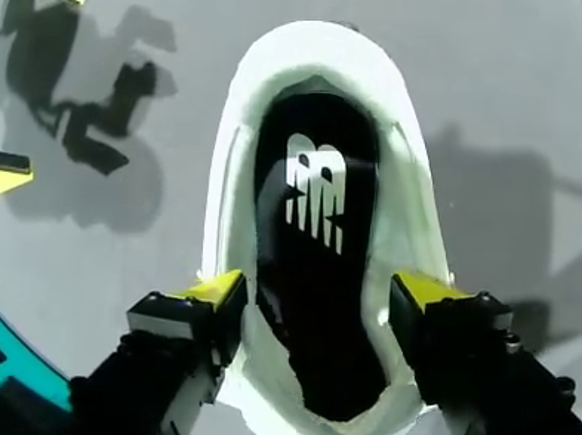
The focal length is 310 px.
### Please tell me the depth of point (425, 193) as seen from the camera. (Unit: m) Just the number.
0.108

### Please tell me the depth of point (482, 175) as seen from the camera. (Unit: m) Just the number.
0.184

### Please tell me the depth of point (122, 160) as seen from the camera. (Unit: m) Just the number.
0.215

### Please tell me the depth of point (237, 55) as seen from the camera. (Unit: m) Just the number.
0.194

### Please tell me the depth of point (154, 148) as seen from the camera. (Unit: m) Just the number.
0.210

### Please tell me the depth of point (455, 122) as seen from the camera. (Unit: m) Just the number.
0.182

